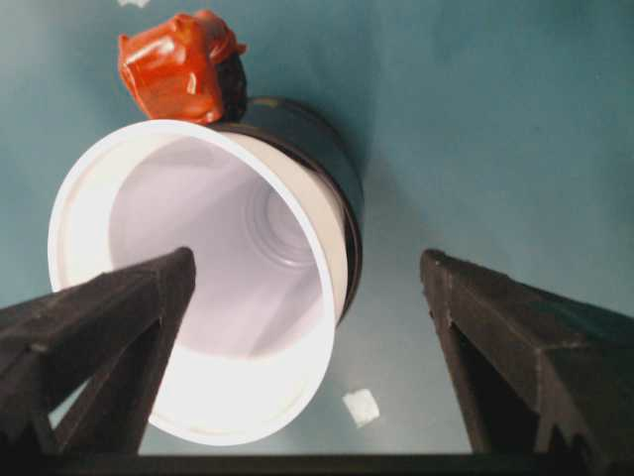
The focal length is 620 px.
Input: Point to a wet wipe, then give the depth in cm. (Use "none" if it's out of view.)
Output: none
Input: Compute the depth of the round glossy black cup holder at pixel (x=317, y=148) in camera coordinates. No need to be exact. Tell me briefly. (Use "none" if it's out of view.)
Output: Somewhere near 17 centimetres.
